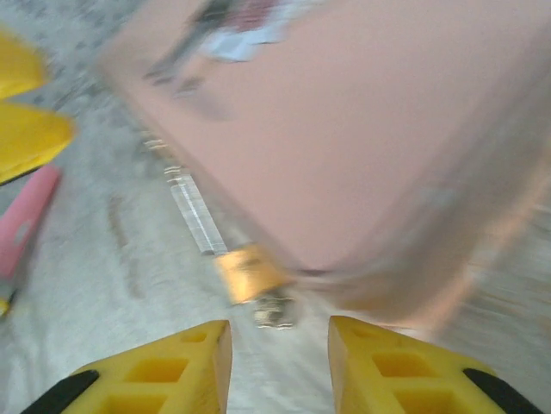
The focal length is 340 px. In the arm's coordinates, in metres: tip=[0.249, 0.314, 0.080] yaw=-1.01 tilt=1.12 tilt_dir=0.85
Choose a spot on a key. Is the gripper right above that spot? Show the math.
Key: pixel (274, 313)
Going straight down, the gripper lands at: (356, 365)
Offset right in the image ≈ -0.037 m
Offset up in the image ≈ 0.027 m
Image right, in the arm's axes = (cos(yaw), sin(yaw)) = (cos(-1.01), sin(-1.01)) = (0.532, -0.847)
Image up, in the arm's axes = (-sin(yaw), cos(yaw)) = (0.847, 0.532)
Move = offset right × image right + offset up × image up = -0.037 × (0.532, -0.847) + 0.027 × (0.847, 0.532) = (0.003, 0.046) m
Target = tip + move = (0.249, 0.314) + (0.003, 0.046) = (0.252, 0.360) m
Distance to move = √(0.003² + 0.046²) = 0.046 m
Lined up (within 0.02 m)? 0.046 ≥ 0.02, so no
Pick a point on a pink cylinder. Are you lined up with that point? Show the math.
Pink cylinder: pixel (26, 224)
Going straight down, the gripper lands at: (356, 365)
Offset right in the image ≈ -0.305 m
Offset up in the image ≈ 0.150 m
Image right, in the arm's axes = (cos(yaw), sin(yaw)) = (cos(-1.01), sin(-1.01)) = (0.532, -0.847)
Image up, in the arm's axes = (-sin(yaw), cos(yaw)) = (0.847, 0.532)
Move = offset right × image right + offset up × image up = -0.305 × (0.532, -0.847) + 0.150 × (0.847, 0.532) = (-0.035, 0.338) m
Target = tip + move = (0.249, 0.314) + (-0.035, 0.338) = (0.214, 0.652) m
Distance to move = √((-0.035)² + 0.338²) = 0.340 m
Lined up (within 0.02 m)? 0.340 ≥ 0.02, so no
